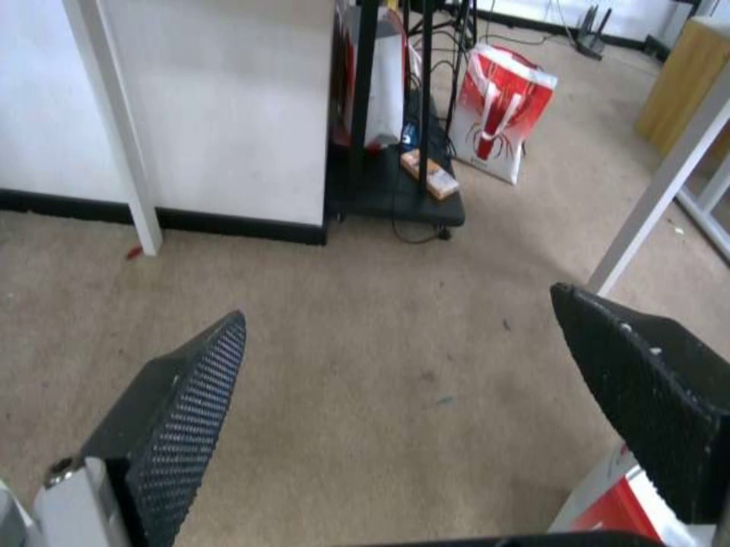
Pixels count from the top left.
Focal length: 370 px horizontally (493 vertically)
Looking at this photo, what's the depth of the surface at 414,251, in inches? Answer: 41.7
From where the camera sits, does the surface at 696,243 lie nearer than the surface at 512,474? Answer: no
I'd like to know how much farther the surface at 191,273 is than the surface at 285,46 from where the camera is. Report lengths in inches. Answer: 5.9
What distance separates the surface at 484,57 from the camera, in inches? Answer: 48.2
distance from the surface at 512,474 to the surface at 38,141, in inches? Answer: 46.1
